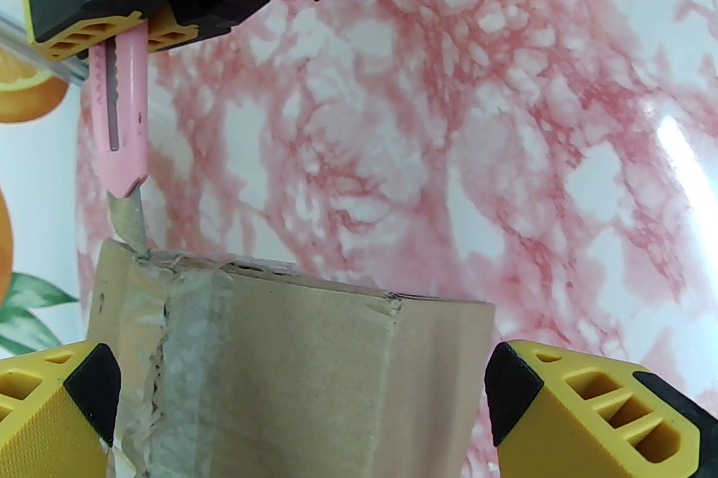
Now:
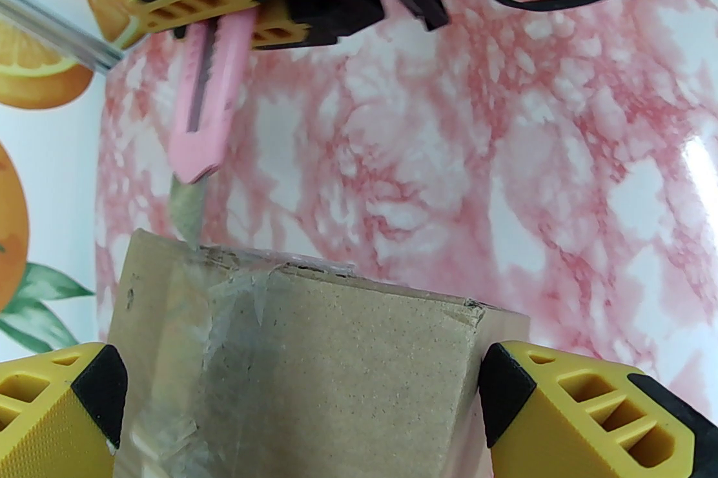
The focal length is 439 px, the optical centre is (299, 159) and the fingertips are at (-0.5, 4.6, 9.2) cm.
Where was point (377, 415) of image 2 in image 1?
[311, 399]
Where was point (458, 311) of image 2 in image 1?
[378, 303]
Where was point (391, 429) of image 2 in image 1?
[325, 412]
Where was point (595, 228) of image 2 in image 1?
[553, 213]
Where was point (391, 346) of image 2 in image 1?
[319, 336]
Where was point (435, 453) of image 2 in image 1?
[366, 434]
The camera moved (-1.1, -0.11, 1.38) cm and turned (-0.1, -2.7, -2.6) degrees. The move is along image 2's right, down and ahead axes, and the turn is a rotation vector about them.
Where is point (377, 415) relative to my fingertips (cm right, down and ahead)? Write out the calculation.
Match in image 1: (311, 399)
Lens distortion: too large to triangulate
Estimated depth ≈ 8.9 cm
Right of the camera ≈ 1.8 cm
Down from the camera ≈ 6.1 cm
Offset = (right, down, depth) − fingertips = (1.8, 6.1, 8.9) − (-0.5, 4.6, 9.2) = (2.3, 1.5, -0.3) cm
Between the fingers? maybe
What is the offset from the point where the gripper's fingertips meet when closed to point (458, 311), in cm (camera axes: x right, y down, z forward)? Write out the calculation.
Match in image 1: (378, 303)
Lens distortion: too large to triangulate
Estimated depth ≈ 8.6 cm
Right of the camera ≈ 3.4 cm
Down from the camera ≈ 3.3 cm
Offset = (right, down, depth) − fingertips = (3.4, 3.3, 8.6) − (-0.5, 4.6, 9.2) = (3.9, -1.3, -0.6) cm
Between the fingers? maybe
